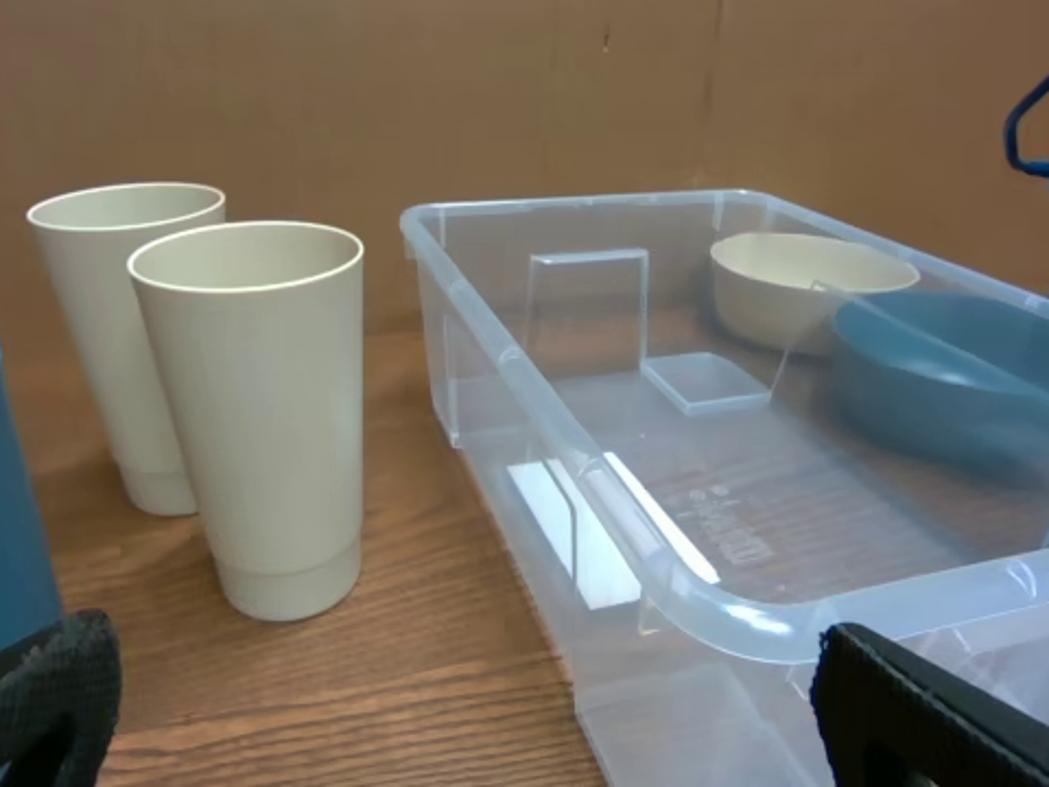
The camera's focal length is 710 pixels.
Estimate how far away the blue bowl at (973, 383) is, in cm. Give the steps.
Actual size ≈ 9.0 cm
Edges: (949, 461), (993, 301)
Apparent size = √((993 − 949)² + (461 − 301)²) = 166 px
Distance from the camera = focal length × actual size / apparent size = 710 × 9.0 / 166 = 38.5 cm
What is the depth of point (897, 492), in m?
0.42
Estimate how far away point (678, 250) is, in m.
0.53
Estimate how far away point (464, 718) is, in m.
0.29
